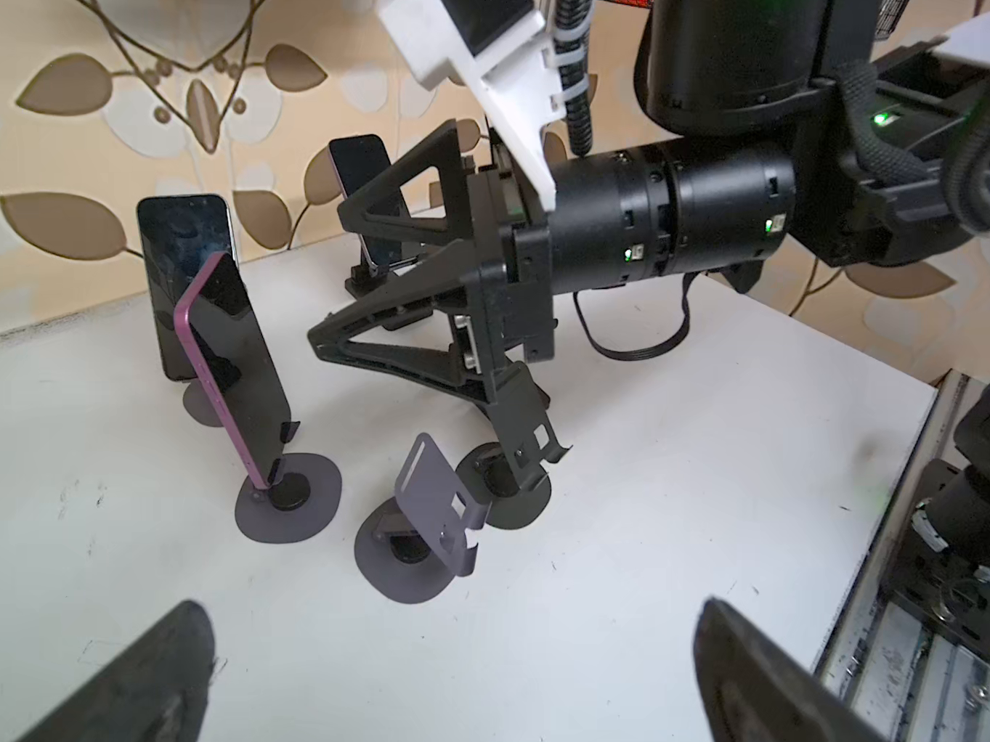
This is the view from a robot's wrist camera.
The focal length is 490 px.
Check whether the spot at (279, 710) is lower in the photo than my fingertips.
yes
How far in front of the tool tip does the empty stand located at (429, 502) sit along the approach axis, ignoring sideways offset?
0.190 m
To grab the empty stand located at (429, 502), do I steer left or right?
left
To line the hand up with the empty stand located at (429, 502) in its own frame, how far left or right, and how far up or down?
0.015 m to the left and 0.145 m down
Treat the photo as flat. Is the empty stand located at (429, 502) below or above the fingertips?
above
